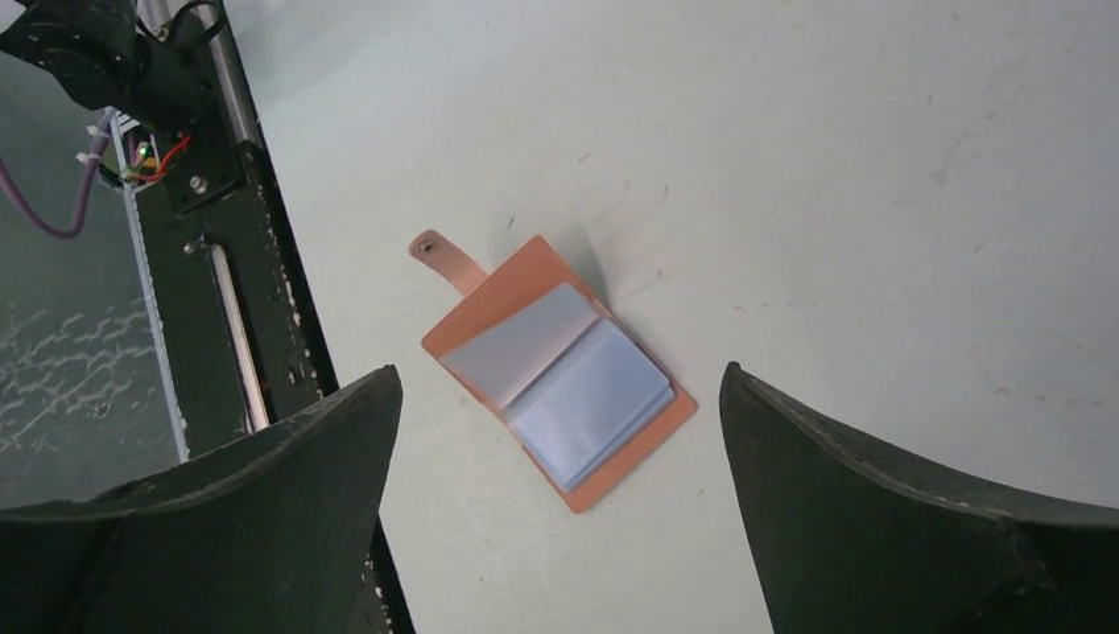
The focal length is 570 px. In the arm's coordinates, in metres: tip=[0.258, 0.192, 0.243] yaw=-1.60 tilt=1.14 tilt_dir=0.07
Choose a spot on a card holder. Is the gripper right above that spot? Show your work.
Card holder: pixel (529, 342)
Spot straight below the gripper: (633, 425)
Offset right in the image: about -0.066 m
Offset up in the image: about 0.054 m
Image right, in the arm's axes = (cos(yaw), sin(yaw)) = (cos(-1.60), sin(-1.60)) = (-0.029, -1.000)
Image up, in the arm's axes = (-sin(yaw), cos(yaw)) = (1.000, -0.029)
Move = offset right * image right + offset up * image up = -0.066 * (-0.029, -1.000) + 0.054 * (1.000, -0.029) = (0.056, 0.064) m
Goal = tip + move = (0.258, 0.192) + (0.056, 0.064) = (0.314, 0.256) m
Distance to move = sqrt(0.056^2 + 0.064^2) = 0.085 m
Lined up (within 0.02 m)? 0.085 >= 0.02, so no
